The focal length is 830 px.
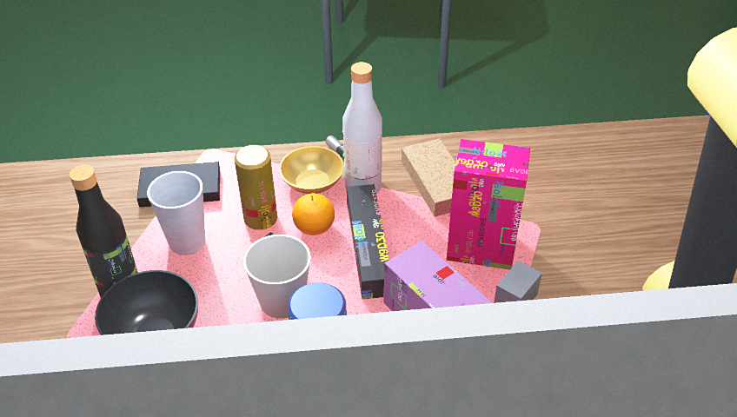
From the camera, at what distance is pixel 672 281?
3.248 ft

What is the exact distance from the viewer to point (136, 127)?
8.652ft

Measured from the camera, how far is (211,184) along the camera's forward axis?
133.3 centimetres

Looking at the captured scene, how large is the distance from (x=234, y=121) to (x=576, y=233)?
1601 mm

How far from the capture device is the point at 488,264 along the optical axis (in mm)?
1226

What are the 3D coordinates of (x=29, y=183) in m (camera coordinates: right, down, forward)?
(-0.561, -0.041, 1.369)

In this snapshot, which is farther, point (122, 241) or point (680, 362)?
point (122, 241)

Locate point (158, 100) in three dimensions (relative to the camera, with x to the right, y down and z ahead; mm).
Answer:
(-694, -358, 2738)

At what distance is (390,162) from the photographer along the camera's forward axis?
140.2 centimetres

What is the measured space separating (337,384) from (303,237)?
849 mm

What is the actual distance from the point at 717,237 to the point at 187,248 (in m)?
0.736

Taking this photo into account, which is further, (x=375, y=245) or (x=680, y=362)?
(x=375, y=245)

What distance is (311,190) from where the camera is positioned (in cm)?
130.9

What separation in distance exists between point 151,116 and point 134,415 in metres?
2.350

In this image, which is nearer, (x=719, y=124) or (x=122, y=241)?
(x=719, y=124)

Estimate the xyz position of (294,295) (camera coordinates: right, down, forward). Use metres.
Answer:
(-0.094, 0.111, 1.051)

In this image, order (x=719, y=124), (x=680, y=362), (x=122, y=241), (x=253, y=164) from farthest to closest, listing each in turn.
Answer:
(x=253, y=164) → (x=122, y=241) → (x=719, y=124) → (x=680, y=362)

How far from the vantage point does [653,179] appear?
53.78 inches

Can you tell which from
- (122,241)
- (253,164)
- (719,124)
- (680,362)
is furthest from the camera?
(253,164)

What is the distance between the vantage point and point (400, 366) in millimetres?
426

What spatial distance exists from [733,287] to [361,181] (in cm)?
90.4

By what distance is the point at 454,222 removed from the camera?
1181 mm

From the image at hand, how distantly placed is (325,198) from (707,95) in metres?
0.616
